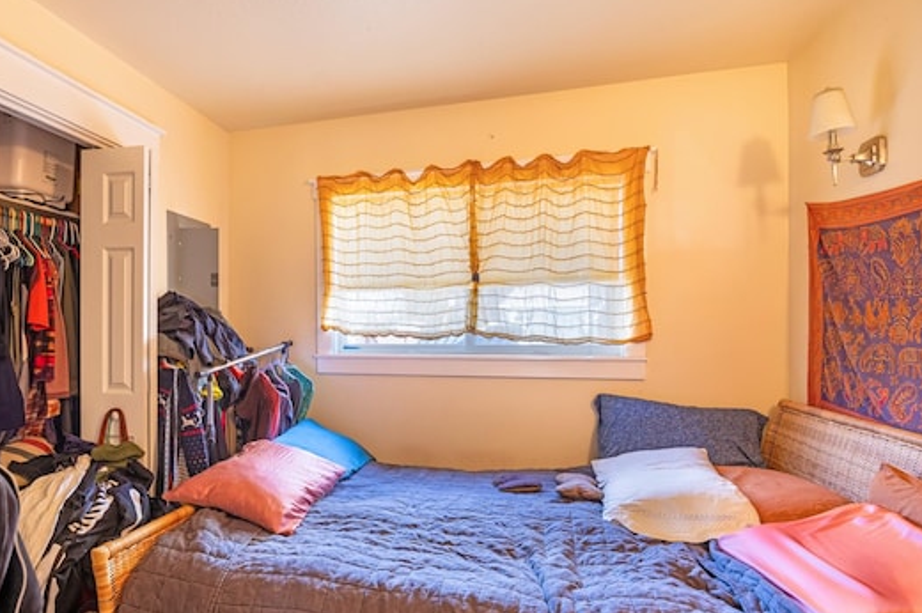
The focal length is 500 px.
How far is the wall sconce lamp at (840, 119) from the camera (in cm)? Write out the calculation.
Opposite edges: (827, 87), (867, 177)
Actual size ≈ 33.7 cm
Size in the image = √((867 - 827)² + (177 - 87)²) = 98 px
Depth = focal length · actual size / size in the image = 500 · 33.7 / 98 = 171.9 cm
